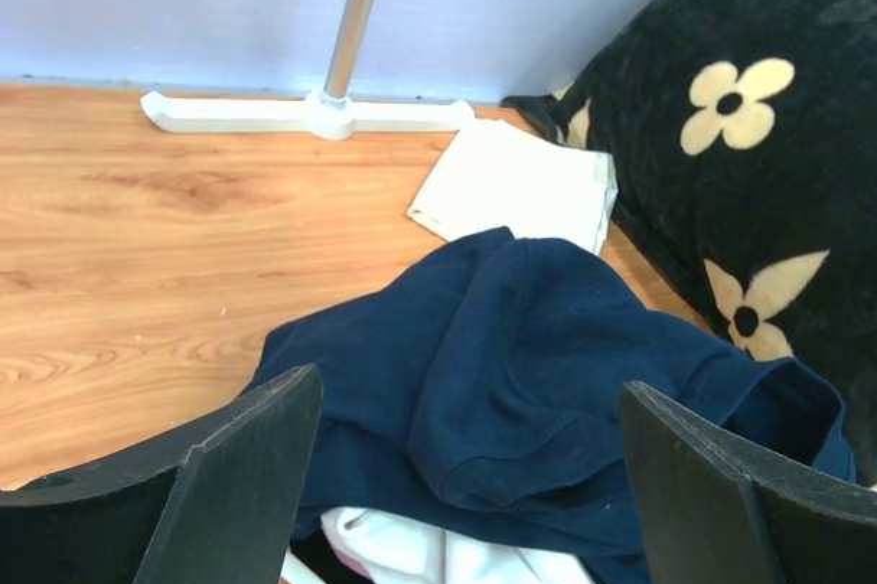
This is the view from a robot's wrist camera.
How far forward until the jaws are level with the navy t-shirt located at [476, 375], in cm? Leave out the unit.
6.0

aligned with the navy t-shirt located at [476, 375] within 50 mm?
No.

